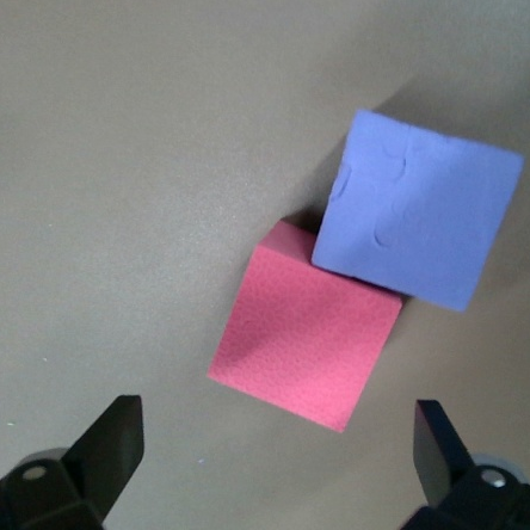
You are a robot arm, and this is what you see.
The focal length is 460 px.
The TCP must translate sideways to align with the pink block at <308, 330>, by 1.0cm right.
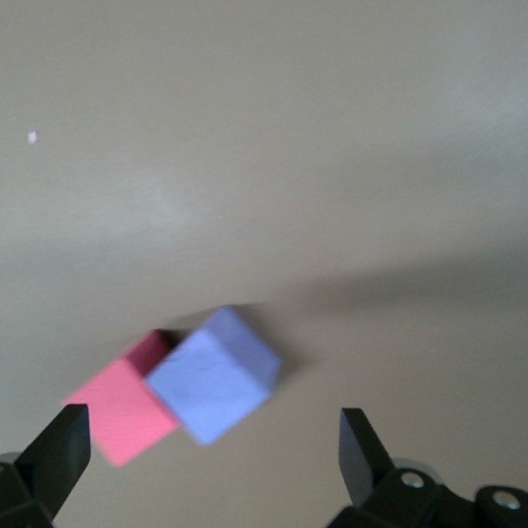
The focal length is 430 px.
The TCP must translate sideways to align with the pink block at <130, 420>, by 6.6cm left.
